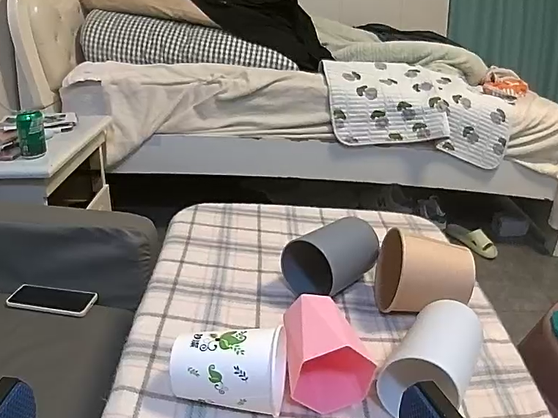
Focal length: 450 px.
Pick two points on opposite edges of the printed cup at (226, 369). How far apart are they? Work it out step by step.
True span ≈ 6.0 cm
Endpoints: (226, 331), (228, 408)
Span in pixels = sqrt((228 - 226)^2 + (408 - 331)^2) = 77 px
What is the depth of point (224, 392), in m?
0.321
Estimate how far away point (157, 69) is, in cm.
142.2
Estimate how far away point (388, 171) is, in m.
1.417
